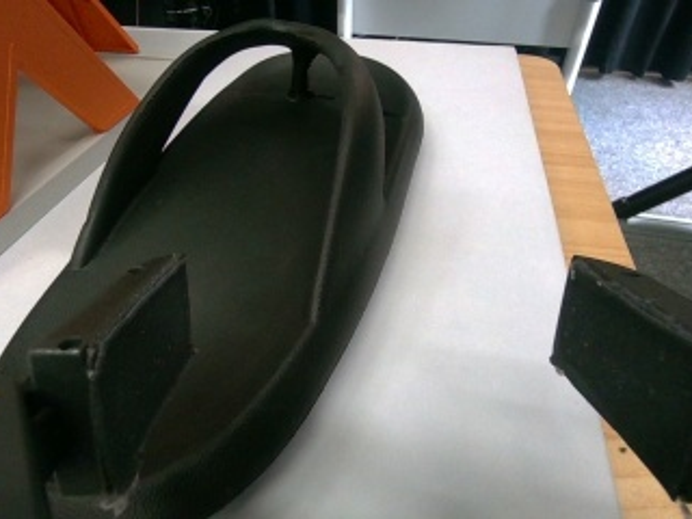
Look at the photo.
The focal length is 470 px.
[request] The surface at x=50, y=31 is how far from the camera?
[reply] 196mm
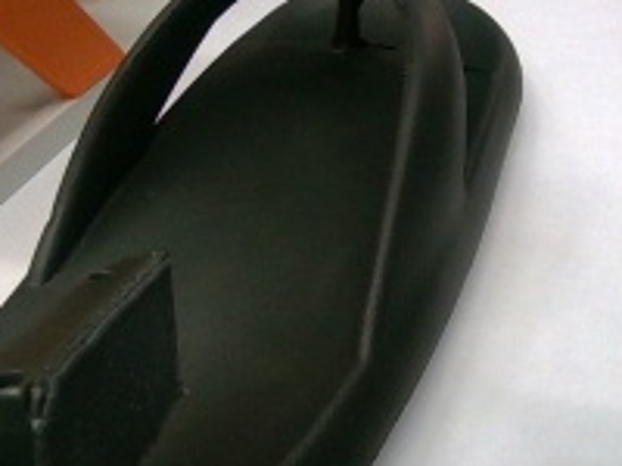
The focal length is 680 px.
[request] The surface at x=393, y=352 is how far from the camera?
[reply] 139mm
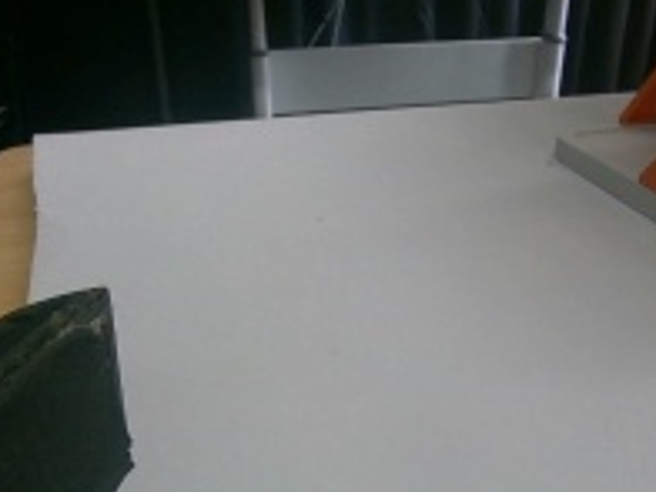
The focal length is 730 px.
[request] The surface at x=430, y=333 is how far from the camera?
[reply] 240mm
